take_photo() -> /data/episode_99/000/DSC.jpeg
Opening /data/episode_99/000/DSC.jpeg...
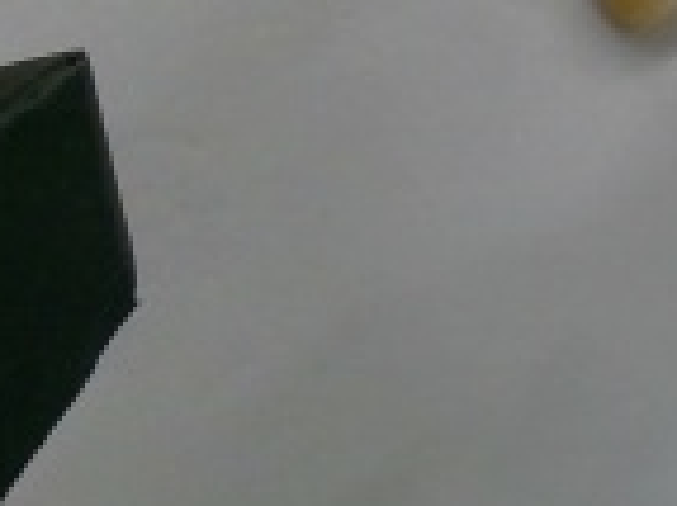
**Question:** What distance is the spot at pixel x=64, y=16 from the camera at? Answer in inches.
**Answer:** Approximately 8.0 inches.

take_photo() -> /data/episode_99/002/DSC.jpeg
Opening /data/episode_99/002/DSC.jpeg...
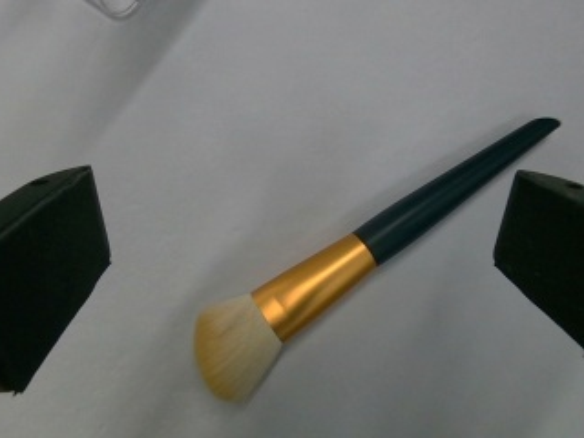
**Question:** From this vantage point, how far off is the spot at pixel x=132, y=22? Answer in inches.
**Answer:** Approximately 6.9 inches.

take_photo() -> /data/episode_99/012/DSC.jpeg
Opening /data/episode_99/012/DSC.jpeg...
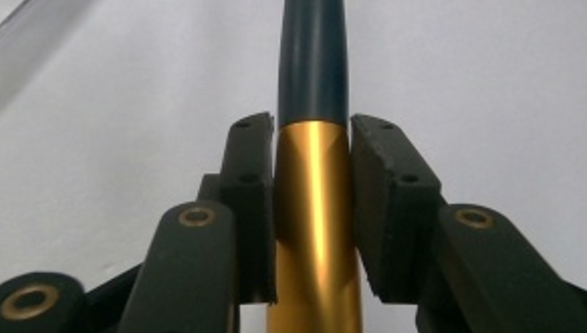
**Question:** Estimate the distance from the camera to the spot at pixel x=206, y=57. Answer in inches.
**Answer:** Approximately 7.7 inches.

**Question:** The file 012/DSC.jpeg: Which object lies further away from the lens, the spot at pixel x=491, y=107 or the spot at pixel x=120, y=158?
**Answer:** The spot at pixel x=491, y=107.

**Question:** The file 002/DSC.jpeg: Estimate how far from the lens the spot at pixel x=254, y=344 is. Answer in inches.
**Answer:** Approximately 5.6 inches.

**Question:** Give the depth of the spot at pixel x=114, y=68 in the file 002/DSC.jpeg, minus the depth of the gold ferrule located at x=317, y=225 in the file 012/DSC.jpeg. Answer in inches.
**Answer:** 3.4 inches.

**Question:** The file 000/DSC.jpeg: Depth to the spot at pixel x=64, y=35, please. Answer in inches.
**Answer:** Approximately 7.9 inches.

